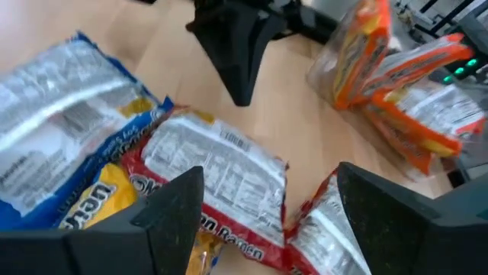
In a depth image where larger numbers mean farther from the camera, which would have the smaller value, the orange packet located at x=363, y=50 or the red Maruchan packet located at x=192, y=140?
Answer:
The red Maruchan packet
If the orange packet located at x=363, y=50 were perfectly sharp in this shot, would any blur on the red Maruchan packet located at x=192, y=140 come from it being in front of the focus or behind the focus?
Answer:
In front of the focus
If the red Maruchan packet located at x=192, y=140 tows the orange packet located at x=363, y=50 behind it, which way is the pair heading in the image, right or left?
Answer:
Left
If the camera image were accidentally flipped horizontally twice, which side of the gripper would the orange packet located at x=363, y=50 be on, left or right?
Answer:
Right
